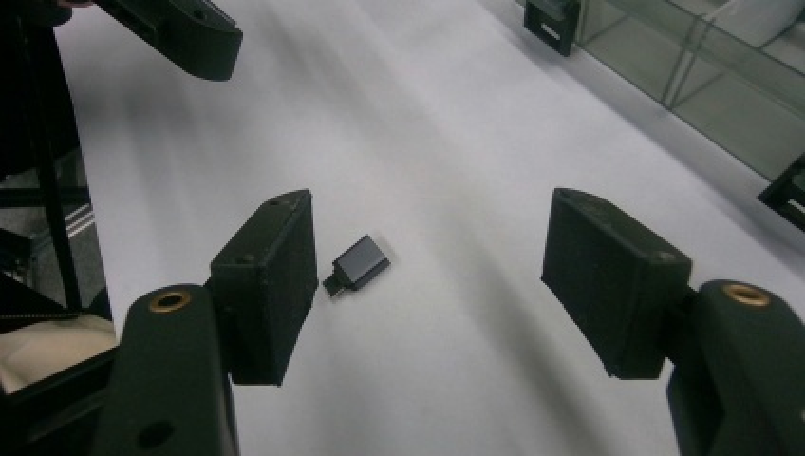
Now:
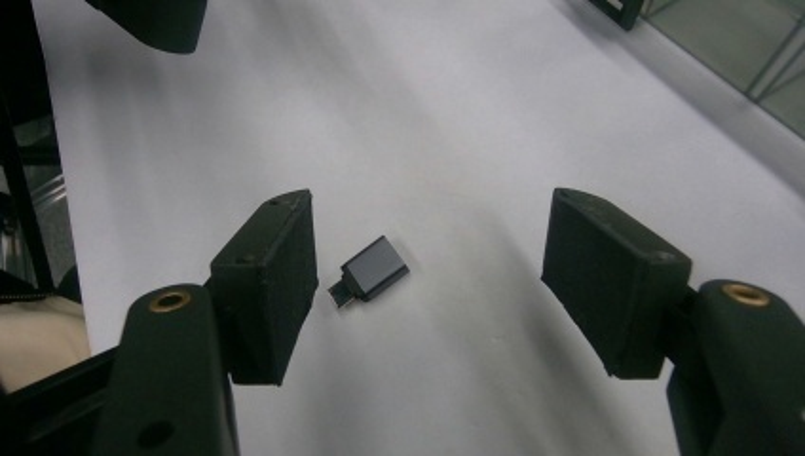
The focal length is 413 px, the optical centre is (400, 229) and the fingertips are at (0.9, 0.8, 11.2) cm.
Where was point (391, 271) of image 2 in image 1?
[375, 263]
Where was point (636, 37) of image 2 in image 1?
[574, 61]
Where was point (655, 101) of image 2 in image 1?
[591, 113]
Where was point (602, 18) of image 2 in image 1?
[545, 46]
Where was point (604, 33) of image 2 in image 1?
[548, 59]
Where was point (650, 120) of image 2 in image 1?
[587, 129]
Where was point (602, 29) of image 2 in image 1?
[546, 55]
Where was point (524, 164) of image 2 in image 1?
[485, 171]
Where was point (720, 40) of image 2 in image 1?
[636, 61]
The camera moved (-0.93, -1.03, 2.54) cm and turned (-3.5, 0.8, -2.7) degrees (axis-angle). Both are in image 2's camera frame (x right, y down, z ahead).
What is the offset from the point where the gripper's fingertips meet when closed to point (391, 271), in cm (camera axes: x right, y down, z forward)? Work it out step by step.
In image 1: (375, 263)
Lens distortion: small
With the camera's turn undone = (375, 263) rotated by (3.5, -0.8, 2.7) degrees = (368, 236)
Disparity in y = 236 - 271 = -35 px
Pixels from centre = 236 - 229 = 7 px
Depth = (focal length × move down - pixels from centre × move ahead) / disparity = (413 × (-1.03) - 7 × 2.54) / (-35) = (-425.39 - 17.78) / (-35) = -443.17 / (-35) = 12.7 cm
Right of the camera = (x - centre x) × depth / focal length = (391 - 400) × 12.7 / 413 = -0.3 cm
Down from the camera = (y - centre y) × depth / focal length = (271 - 229) × 12.7 / 413 = 1.3 cm
Offset = (right, down, depth) - fingertips = (-0.3, 1.3, 12.7) - (0.9, 0.8, 11.2) = (-1.2, 0.5, 1.5) cm
Would closing now pinch that exact spot? maybe
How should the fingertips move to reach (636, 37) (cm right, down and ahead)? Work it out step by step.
In image 1: (574, 61)
Lens distortion: small
With the camera's turn undone = (574, 61) rotated by (3.5, -0.8, 2.7) degrees = (580, 40)
Disparity in x = 580 - 636 = -56 px
Pixels from centre = 580 - 400 = 180 px
Depth = (focal length × move right - pixels from centre × move ahead) / disparity = (413 × (-0.93) - 180 × 2.54) / (-56) = (-384.09 - 457.2) / (-56) = -841.29 / (-56) = 15.0 cm
Right of the camera ≈ 8.7 cm
Down from the camera ≈ -7.1 cm
Offset = (right, down, depth) - fingertips = (8.7, -7.1, 15.0) - (0.9, 0.8, 11.2) = (7.8, -7.9, 3.8) cm
Would closing now pinch that exact spot? no
